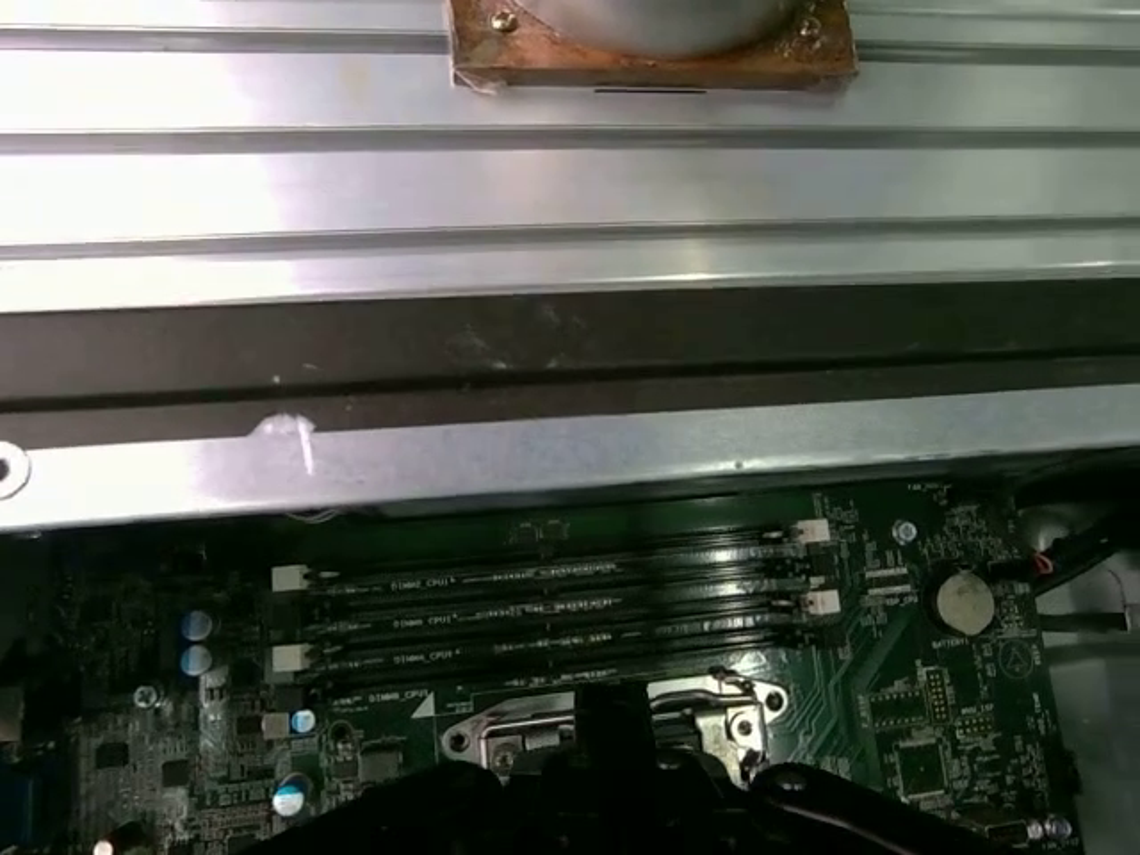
* **the coin cell battery near [966, 601] width estimate:** 2.0 centimetres.
* **depth order the slatted metal tabletop near [570, 195] vs the green motherboard near [925, 713] - farther:** The slatted metal tabletop.
* **the coin cell battery near [966, 601] depth (from camera):** 22.4 centimetres.
* **less depth (the computer case near [570, 357] vs the copper-coloured mounting plate near [652, 56]):** The computer case.
